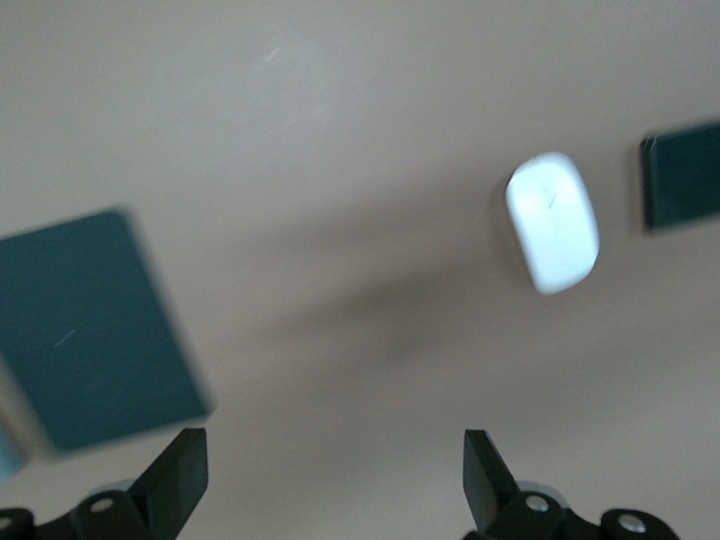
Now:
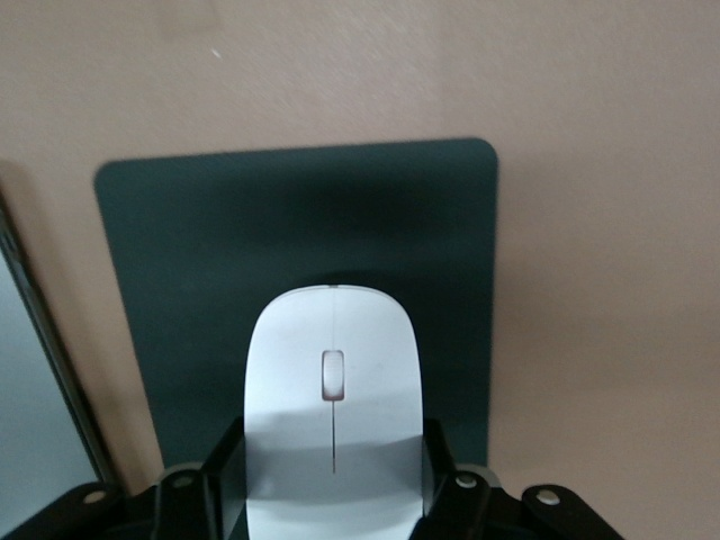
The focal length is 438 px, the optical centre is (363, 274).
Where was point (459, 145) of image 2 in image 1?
[105, 218]
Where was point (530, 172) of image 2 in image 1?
[145, 223]
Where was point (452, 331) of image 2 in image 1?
[142, 308]
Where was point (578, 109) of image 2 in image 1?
[155, 190]
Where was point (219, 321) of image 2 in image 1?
[22, 327]
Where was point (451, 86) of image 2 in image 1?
[91, 193]
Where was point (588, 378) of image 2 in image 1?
[226, 319]
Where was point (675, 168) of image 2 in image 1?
[215, 206]
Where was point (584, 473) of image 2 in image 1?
[251, 373]
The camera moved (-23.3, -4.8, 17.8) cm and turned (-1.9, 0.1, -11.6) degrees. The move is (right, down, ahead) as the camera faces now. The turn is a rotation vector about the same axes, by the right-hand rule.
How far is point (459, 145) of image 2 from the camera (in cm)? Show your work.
In image 1: (105, 218)
Lens distortion: small
Corrected for the turn = (105, 218) rotated by (1.9, -0.1, 11.6) degrees = (120, 152)
Disparity in x = 120 - 459 = -339 px
Pixels from centre = 120 - 363 = -243 px
Depth = (focal length · move right - pixels from centre · move ahead) / disparity = (438 · (-23.3) - (-243) · 17.8) / (-339) = (-10205.4 - (-4325.4)) / (-339) = -5880 / (-339) = 17.3 cm
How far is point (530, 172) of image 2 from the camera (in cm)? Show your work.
In image 1: (145, 223)
Lens distortion: small
Corrected for the turn = (145, 223) rotated by (1.9, -0.1, 11.6) degrees = (159, 165)
Disparity in x = 159 - 530 = -371 px
Pixels from centre = 159 - 363 = -204 px
Depth = (focal length · move right - pixels from centre · move ahead) / disparity = (438 · (-23.3) - (-204) · 17.8) / (-371) = (-10205.4 - (-3631.2)) / (-371) = -6574.2 / (-371) = 17.7 cm
